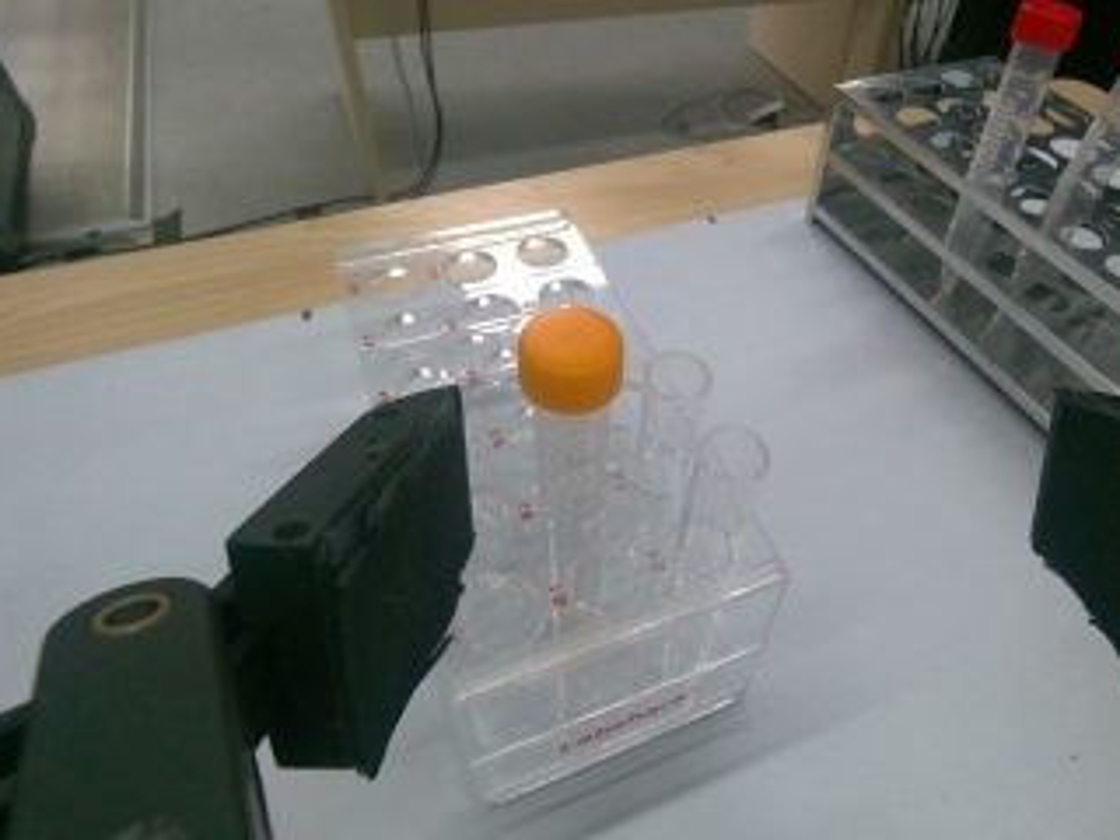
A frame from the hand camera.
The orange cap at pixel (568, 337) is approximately 0.020 metres in width.
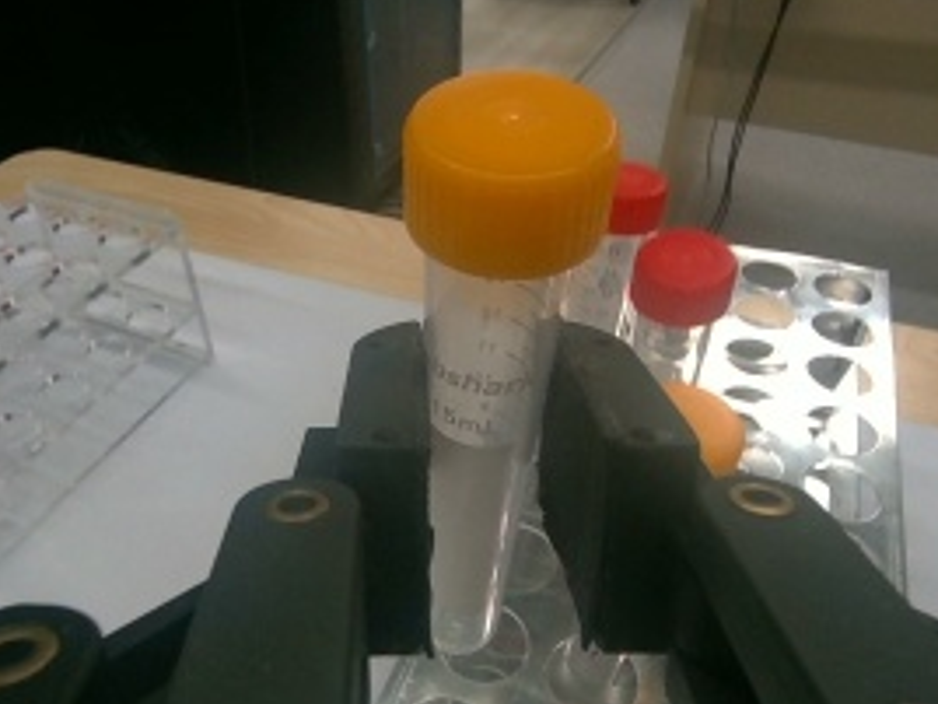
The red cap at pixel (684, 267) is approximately 0.019 metres in width.
